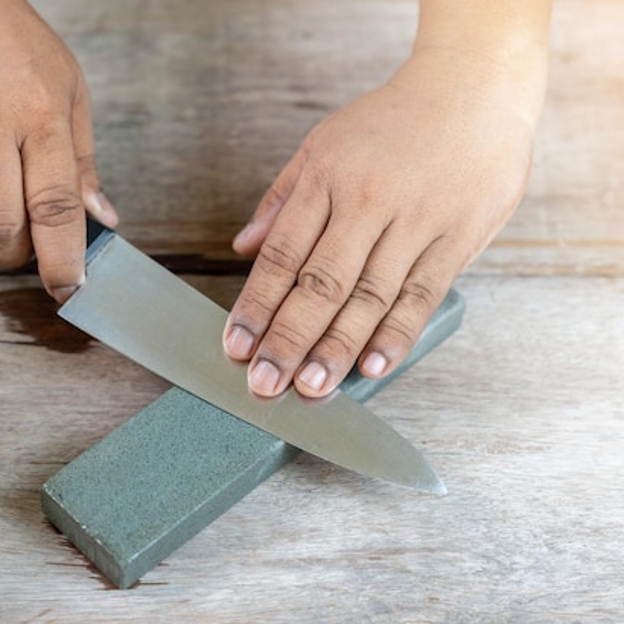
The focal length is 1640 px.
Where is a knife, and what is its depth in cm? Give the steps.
Pixel: (218, 379)
Edge pixels: (87, 276), (443, 492)
Apparent size = sqrt((443 - 87)^2 + (492 - 276)^2) = 416 px
Real size: about 17.7 cm
Distance from the camera = focal length * real size / apparent size = 1640 * 17.7 / 416 = 69.8 cm
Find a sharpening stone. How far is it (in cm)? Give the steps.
Pixel: (180, 471)
Edge pixels: (61, 531), (463, 312)
Apparent size = sqrt((463 - 61)^2 + (531 - 312)^2) = 458 px
Real size: about 18.3 cm
Distance from the camera = focal length * real size / apparent size = 1640 * 18.3 / 458 = 65.5 cm
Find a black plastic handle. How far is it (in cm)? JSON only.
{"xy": [92, 224], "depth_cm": 71.5}
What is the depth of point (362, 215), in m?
0.712
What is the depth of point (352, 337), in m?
0.698
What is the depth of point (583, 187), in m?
0.796
